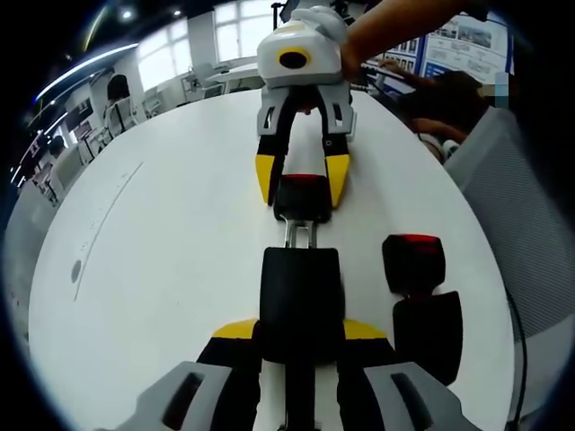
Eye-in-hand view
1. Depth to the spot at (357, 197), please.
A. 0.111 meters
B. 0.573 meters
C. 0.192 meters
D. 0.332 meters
C. 0.192 meters
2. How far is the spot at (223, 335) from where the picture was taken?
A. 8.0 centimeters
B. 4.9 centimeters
A. 8.0 centimeters
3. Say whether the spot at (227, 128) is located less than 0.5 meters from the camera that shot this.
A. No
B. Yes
B. Yes
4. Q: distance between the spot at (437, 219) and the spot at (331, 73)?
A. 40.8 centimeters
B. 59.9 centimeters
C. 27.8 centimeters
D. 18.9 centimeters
D. 18.9 centimeters
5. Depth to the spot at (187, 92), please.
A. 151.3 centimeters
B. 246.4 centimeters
B. 246.4 centimeters
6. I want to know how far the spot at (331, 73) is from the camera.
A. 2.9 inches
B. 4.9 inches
B. 4.9 inches
